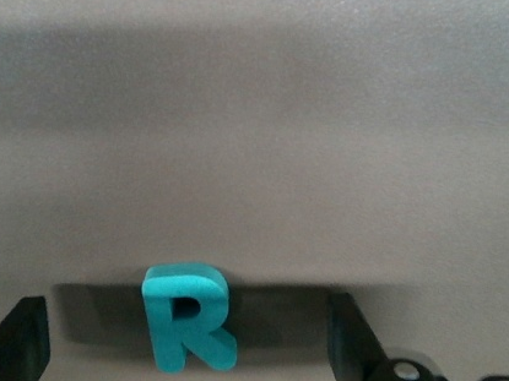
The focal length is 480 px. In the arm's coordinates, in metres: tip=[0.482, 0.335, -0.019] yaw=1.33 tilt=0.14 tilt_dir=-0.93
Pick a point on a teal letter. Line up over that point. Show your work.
Teal letter: at (185, 294)
Going straight down, the gripper lands at: (188, 300)
Gap right in the picture ≈ 0.002 m
Gap up in the picture ≈ 0.016 m
Picture right, in the arm's axes = (cos(yaw), sin(yaw)) = (cos(1.33), sin(1.33)) = (0.238, 0.971)
Picture up, in the arm's axes = (-sin(yaw), cos(yaw)) = (-0.971, 0.238)
Move = gap right × picture right + gap up × picture up = 0.002 × (0.238, 0.971) + 0.016 × (-0.971, 0.238) = (-0.015, 0.006) m
Goal = tip + move = (0.482, 0.335) + (-0.015, 0.006) = (0.467, 0.341) m
Length of the move = √((-0.015)² + 0.006²) = 0.016 m
Already lined up (within 0.02 m)? 0.016 < 0.02, so yes
